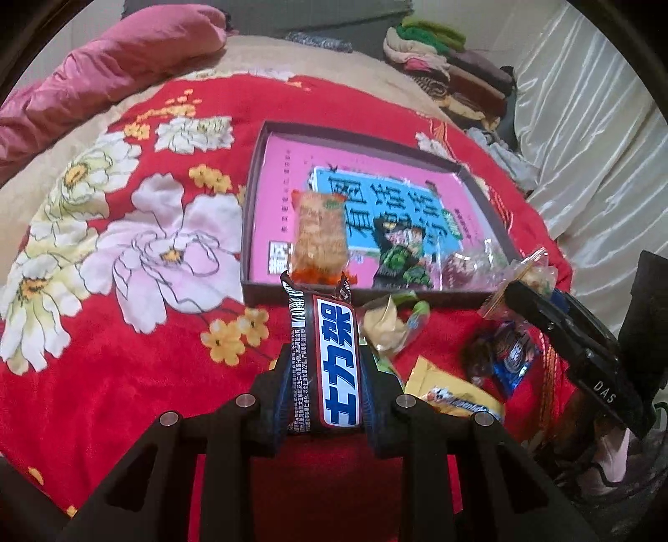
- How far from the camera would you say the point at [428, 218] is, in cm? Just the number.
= 27.5
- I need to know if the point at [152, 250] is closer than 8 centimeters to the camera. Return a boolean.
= false
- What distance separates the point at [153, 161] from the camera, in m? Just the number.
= 0.194
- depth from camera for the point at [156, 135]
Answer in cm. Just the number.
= 21.5
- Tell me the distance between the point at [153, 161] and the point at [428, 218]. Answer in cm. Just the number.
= 30.8
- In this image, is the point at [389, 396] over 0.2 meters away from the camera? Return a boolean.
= false
